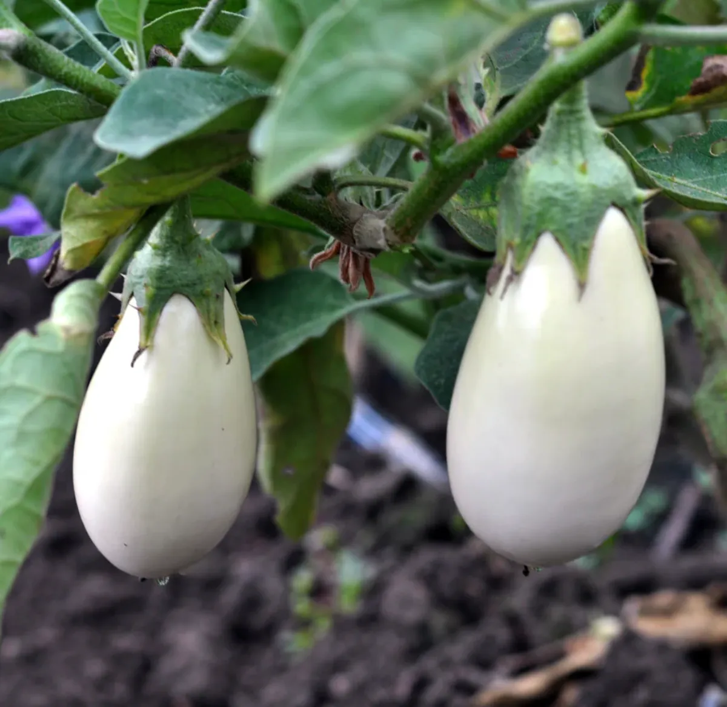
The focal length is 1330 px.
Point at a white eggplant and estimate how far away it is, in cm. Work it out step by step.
Location: (560, 351)
Edge pixels: (543, 564), (574, 19)
Size in pixels = √((574 - 543)² + (564 - 19)²) = 546 px
True size ≈ 16.4 cm
Depth = focal length × true size / size in pixels = 1330 × 16.4 / 546 = 39.9 cm
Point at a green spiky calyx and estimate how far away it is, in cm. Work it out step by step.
Location: (564, 179)
Edge pixels: (575, 20), (582, 288)
Size in pixels = √((582 - 575)² + (288 - 20)²) = 268 px
True size ≈ 7.9 cm
Depth = focal length × true size / size in pixels = 1330 × 7.9 / 268 = 39.2 cm
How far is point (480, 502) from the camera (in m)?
0.415
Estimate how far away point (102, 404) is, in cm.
42.6
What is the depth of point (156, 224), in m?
0.430
